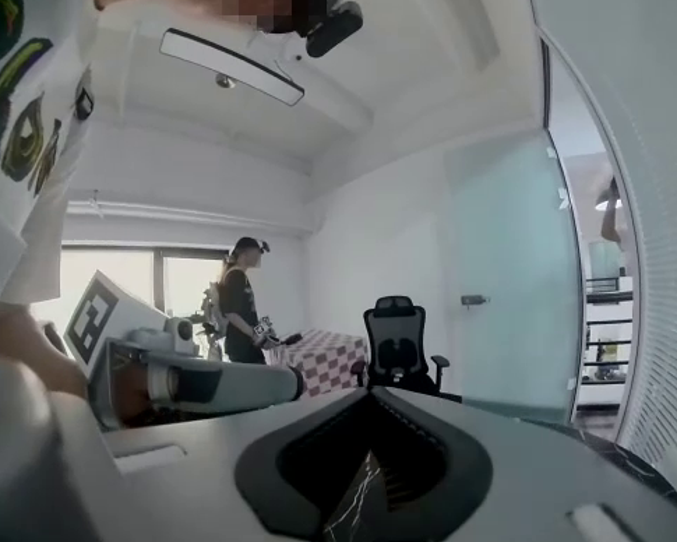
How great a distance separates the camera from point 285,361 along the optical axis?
1.420 metres

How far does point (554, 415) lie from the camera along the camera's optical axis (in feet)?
2.957

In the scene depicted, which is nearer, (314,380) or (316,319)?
(314,380)

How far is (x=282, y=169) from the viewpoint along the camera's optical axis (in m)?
3.096

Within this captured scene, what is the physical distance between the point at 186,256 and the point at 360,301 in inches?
90.84

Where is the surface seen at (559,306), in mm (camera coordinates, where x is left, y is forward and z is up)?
(-1588, 1012, -242)

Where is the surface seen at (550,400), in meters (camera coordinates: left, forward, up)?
(-1.619, 0.955, -1.015)

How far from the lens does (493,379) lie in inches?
52.03

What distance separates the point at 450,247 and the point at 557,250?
0.884m

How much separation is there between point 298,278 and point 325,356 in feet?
6.648

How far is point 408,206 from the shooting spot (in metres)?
2.018

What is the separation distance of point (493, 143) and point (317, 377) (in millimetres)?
2395

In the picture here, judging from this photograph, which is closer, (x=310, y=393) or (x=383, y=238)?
(x=310, y=393)

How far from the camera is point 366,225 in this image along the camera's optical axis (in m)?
2.412

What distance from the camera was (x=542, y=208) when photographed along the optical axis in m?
1.122

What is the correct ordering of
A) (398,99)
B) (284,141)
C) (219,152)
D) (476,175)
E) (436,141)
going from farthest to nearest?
(284,141)
(219,152)
(398,99)
(436,141)
(476,175)

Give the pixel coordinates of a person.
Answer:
[239,302]

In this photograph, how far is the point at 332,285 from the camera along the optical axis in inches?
110.16
